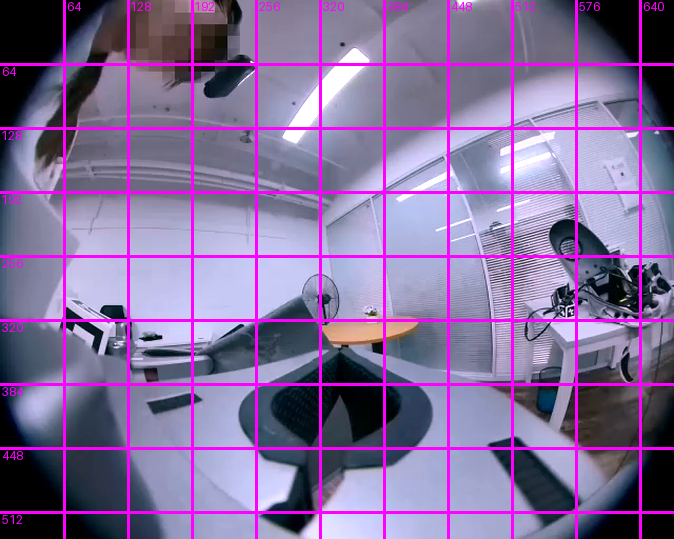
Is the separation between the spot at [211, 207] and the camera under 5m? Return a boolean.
true
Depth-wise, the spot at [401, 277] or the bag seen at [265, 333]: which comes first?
bag seen at [265, 333]
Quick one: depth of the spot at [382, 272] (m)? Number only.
2.02
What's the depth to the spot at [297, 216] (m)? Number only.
2.82
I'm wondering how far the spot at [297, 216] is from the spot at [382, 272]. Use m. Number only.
1.88
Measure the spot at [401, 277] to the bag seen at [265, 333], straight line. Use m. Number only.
1.82
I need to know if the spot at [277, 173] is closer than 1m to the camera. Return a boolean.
false
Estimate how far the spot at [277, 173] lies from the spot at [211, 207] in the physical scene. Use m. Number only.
1.29
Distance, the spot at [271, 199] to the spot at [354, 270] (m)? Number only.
1.92
